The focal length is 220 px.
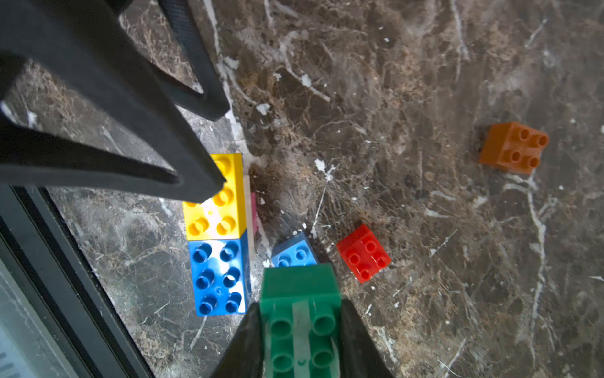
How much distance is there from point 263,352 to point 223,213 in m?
0.070

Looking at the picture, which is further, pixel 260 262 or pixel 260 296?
pixel 260 262

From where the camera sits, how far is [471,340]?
0.726 feet

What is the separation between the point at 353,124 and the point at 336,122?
1.4cm

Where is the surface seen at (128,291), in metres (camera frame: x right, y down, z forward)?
(-0.157, 0.086, 0.195)

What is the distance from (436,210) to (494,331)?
0.457 feet

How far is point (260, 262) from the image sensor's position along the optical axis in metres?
0.197

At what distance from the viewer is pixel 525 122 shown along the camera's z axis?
0.621ft

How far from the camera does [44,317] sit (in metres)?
0.192

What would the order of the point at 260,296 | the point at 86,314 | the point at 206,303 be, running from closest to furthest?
the point at 260,296, the point at 206,303, the point at 86,314

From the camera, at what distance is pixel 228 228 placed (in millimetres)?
129

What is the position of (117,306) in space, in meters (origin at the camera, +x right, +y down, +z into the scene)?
(-0.168, 0.100, 0.197)

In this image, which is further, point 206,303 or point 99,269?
point 99,269

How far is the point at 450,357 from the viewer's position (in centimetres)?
22.3

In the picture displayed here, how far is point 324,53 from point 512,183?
198 millimetres

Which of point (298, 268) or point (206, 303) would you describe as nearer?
point (298, 268)

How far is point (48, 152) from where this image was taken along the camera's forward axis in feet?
0.212

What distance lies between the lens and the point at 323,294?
0.277ft

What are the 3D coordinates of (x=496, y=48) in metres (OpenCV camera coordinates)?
(0.158, -0.107, 0.178)

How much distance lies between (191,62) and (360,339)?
0.137 meters

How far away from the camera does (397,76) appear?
0.177 m

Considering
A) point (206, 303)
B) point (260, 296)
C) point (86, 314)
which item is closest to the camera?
point (260, 296)

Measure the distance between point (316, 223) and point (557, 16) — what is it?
250mm
